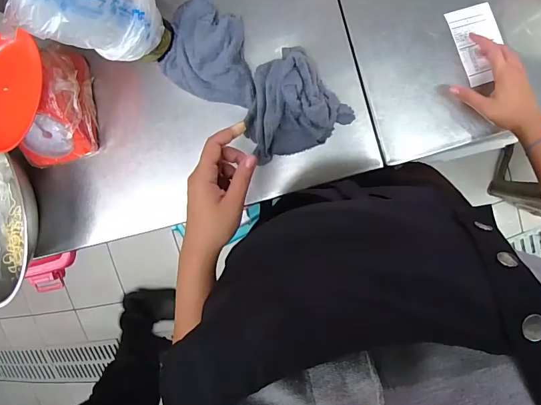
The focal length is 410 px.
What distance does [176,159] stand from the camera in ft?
1.95

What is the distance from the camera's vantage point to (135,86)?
0.59 m

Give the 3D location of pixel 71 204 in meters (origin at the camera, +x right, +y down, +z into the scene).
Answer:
(-0.347, 0.015, 0.650)

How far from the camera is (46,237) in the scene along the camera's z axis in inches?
27.05

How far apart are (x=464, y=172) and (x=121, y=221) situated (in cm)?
115.7

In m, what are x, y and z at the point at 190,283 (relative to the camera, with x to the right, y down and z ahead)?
(-0.085, 0.085, 0.417)

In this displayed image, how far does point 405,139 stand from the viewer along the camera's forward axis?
21.80 inches

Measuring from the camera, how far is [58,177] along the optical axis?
650mm

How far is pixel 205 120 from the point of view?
0.58m

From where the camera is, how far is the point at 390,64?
0.54 metres

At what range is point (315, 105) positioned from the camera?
1.707ft

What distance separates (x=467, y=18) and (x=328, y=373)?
0.54 meters

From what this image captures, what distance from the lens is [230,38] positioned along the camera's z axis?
0.54 meters

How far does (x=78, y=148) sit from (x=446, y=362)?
1.917 ft

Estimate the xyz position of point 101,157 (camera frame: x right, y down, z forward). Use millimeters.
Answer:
(-277, -61, 624)
